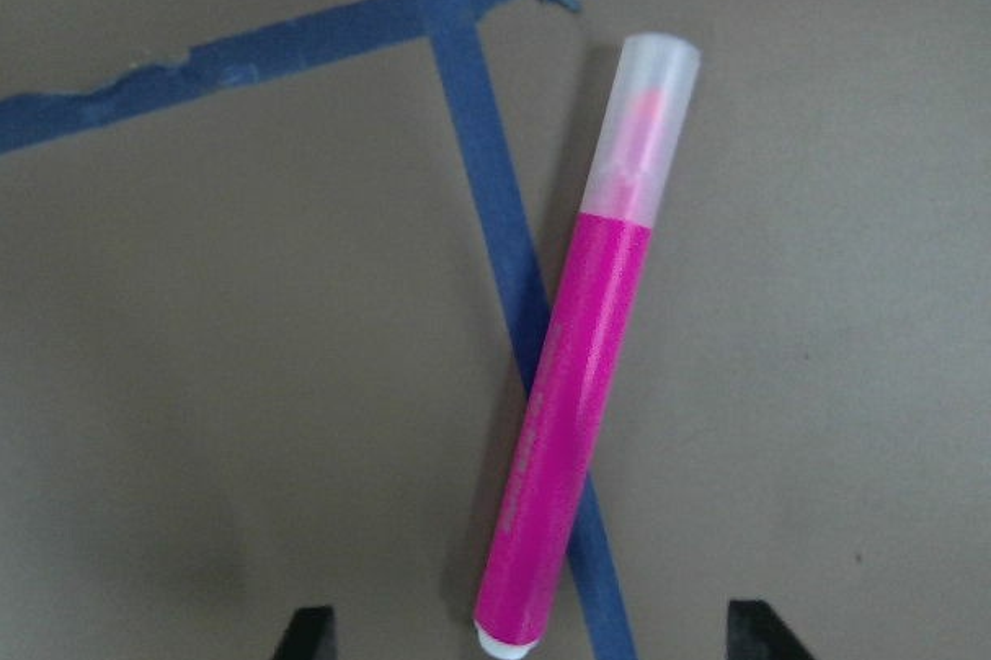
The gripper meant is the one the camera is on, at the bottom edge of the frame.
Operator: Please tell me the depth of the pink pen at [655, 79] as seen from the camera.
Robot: Approx. 147 mm.
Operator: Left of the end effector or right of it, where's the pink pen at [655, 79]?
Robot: Right.
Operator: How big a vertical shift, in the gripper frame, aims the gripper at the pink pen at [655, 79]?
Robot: 114 mm up.
